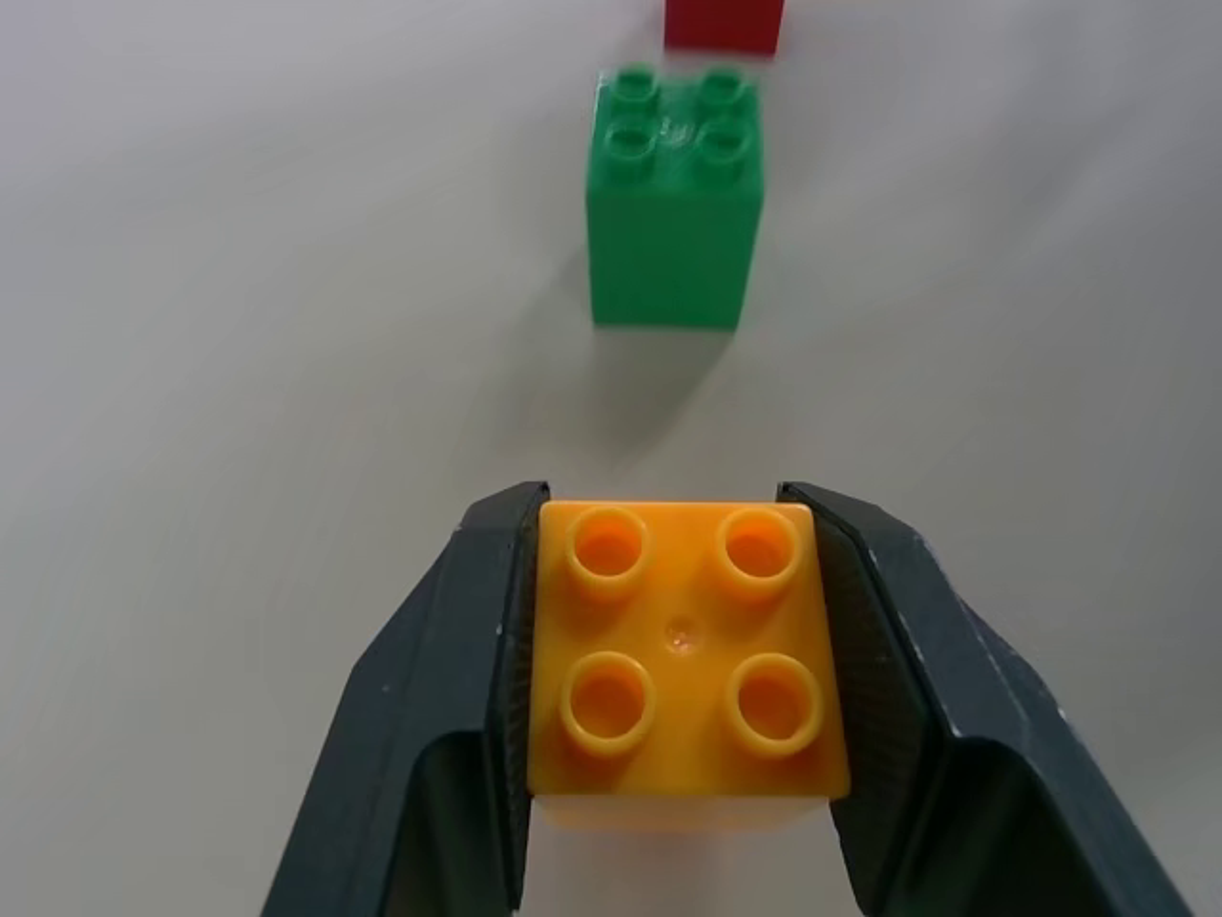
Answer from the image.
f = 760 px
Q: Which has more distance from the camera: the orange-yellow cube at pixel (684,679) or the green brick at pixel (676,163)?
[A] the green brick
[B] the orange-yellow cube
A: [A] the green brick
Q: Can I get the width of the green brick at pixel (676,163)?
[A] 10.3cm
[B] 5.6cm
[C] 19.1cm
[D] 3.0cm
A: [D] 3.0cm
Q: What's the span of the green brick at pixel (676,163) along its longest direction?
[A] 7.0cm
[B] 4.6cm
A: [B] 4.6cm
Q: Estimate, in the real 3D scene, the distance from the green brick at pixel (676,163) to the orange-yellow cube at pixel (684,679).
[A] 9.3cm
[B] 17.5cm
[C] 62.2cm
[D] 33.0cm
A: [A] 9.3cm
